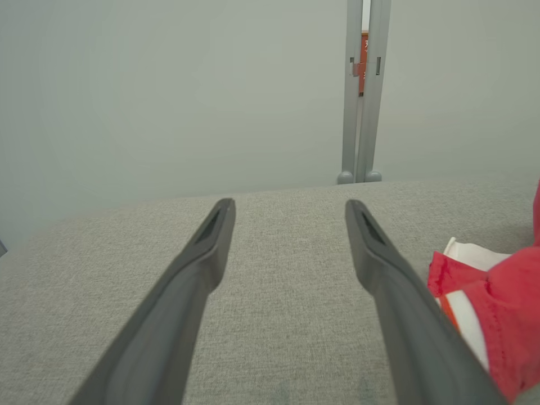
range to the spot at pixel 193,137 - 25.0 in
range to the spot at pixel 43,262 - 11.7 in
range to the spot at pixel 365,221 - 3.8 in
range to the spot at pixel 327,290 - 8.5 in
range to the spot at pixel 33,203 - 28.5 in
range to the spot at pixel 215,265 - 3.2 in
